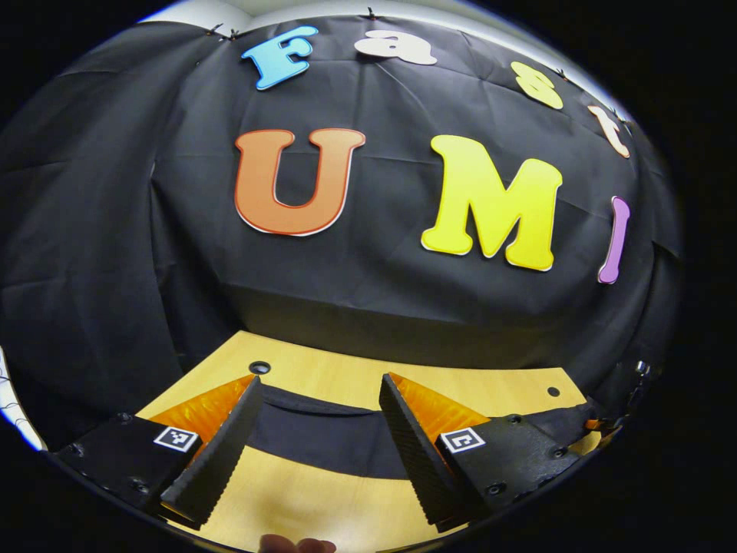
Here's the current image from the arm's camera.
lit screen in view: NO
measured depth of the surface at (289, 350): 0.608 m
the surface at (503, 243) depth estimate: 0.476 m
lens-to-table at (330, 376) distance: 0.540 m
